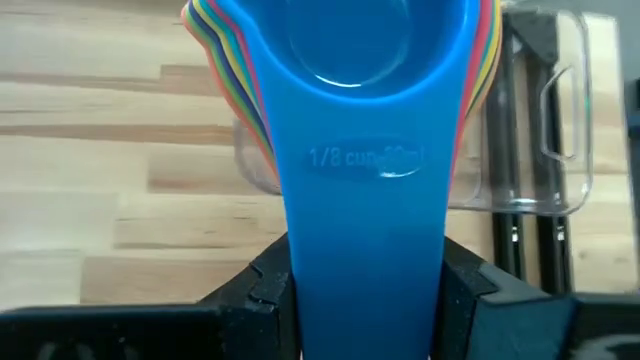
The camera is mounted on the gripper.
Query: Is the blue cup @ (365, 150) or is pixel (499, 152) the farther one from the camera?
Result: pixel (499, 152)
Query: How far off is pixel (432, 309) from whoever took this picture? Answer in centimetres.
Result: approx. 7.6 centimetres
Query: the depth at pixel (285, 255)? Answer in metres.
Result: approx. 0.079 metres
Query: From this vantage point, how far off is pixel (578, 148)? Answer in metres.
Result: approx. 0.354 metres
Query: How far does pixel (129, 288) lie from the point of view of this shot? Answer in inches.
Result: approx. 10.4 inches
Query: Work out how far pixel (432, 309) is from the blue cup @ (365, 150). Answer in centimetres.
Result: approx. 4.2 centimetres
